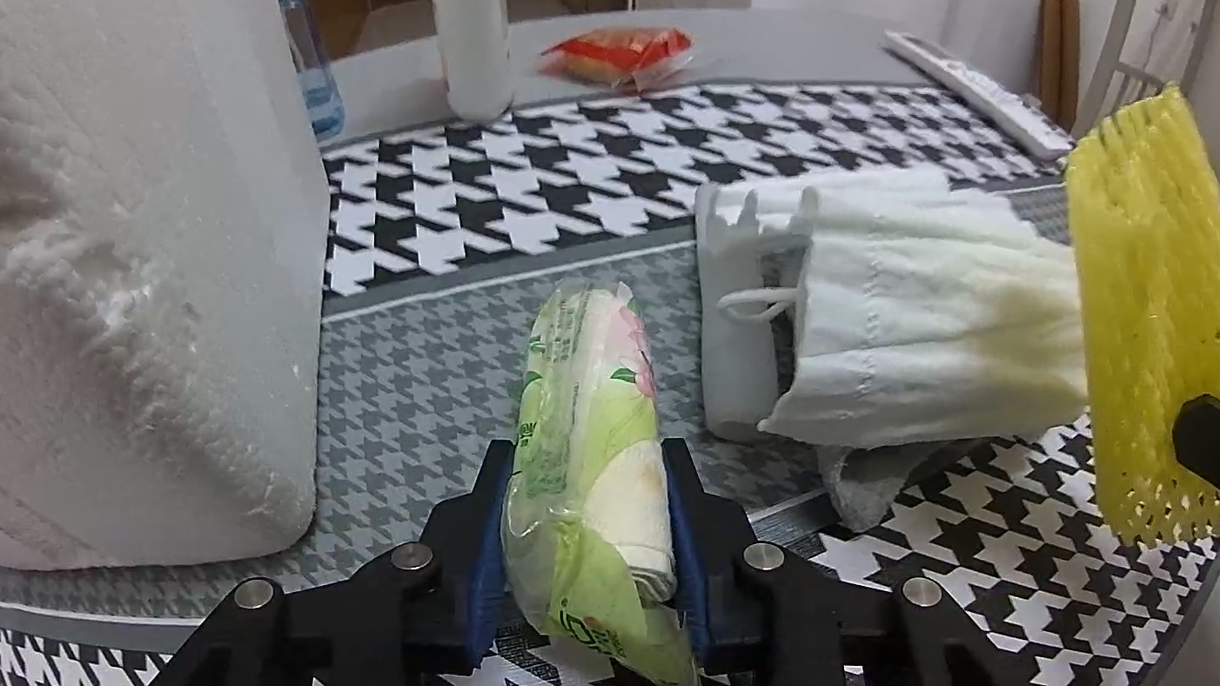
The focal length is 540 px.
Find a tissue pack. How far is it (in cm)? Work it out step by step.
Location: (593, 451)
Endpoints: (502, 513), (666, 488)
Size in the image = sqrt((666 - 502)^2 + (513 - 488)^2) = 166 px
Actual size ≈ 3.1 cm
Depth = focal length * actual size / size in the image = 540 * 3.1 / 166 = 10.1 cm
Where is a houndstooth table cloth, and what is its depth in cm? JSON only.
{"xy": [582, 164], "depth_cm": 23.5}
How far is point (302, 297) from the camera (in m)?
0.157
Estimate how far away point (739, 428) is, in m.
0.138
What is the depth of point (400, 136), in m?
0.260
